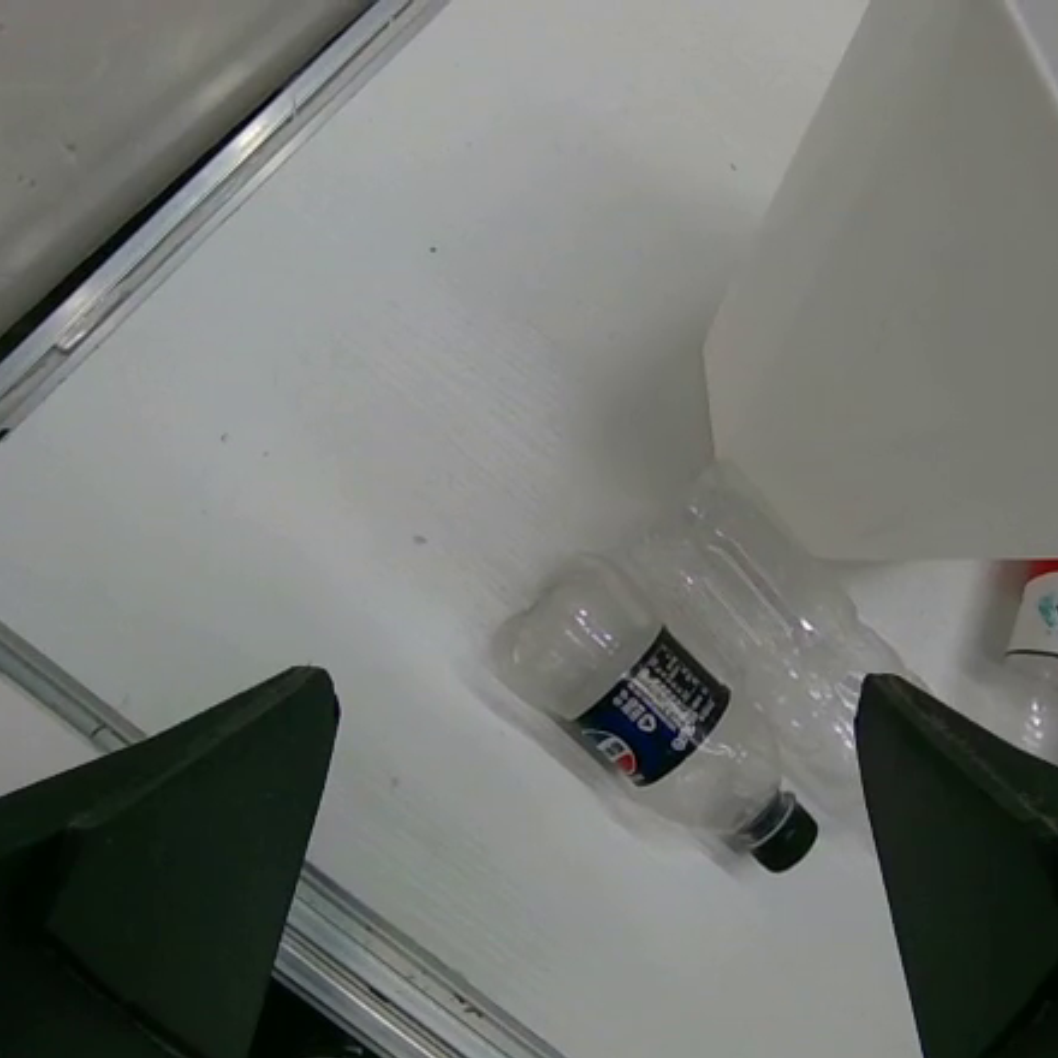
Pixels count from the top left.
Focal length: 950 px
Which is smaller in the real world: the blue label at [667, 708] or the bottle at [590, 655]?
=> blue label
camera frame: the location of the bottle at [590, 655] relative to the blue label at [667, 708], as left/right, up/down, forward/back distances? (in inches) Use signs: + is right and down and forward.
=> [-1.2, -0.8, -0.1]
